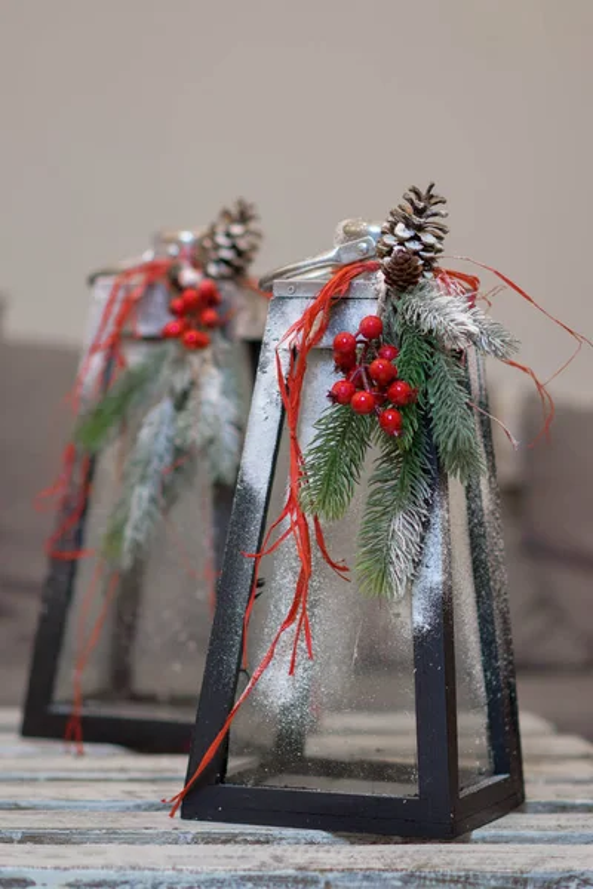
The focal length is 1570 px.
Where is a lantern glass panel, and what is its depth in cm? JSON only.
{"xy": [341, 674], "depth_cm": 69.8}
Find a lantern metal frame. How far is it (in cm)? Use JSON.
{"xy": [430, 652], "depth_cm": 68.0}
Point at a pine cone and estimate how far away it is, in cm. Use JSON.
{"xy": [415, 228], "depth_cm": 70.1}
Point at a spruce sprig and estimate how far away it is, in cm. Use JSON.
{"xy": [395, 516], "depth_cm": 68.0}
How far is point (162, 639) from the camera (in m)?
0.910
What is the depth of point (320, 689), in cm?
69.9
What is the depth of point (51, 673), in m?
0.906
